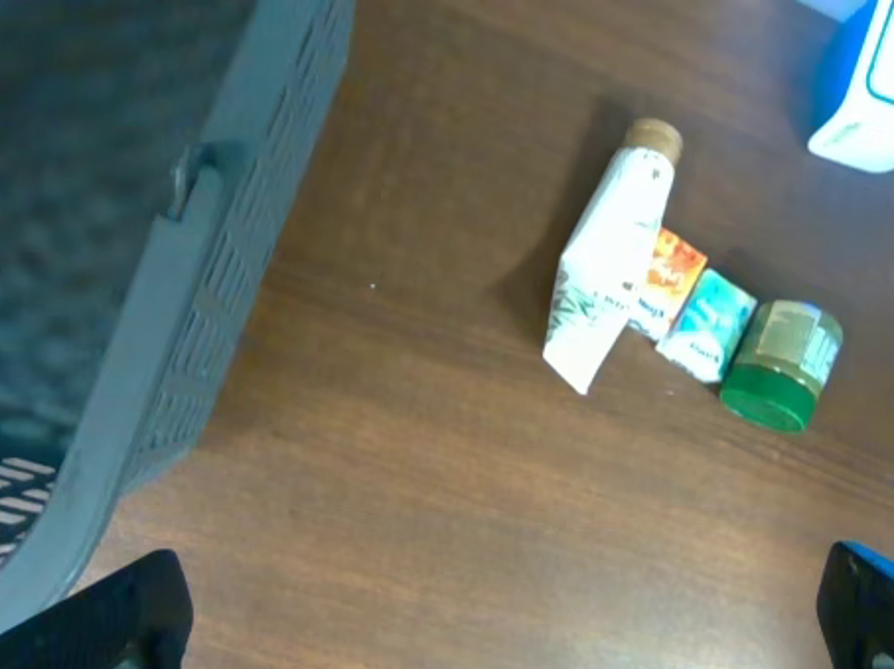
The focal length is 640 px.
Quick check: width of the green packet? In cm, please. Digits only.
5.0
How much length does the green packet have? In cm, please. Digits only.
7.7
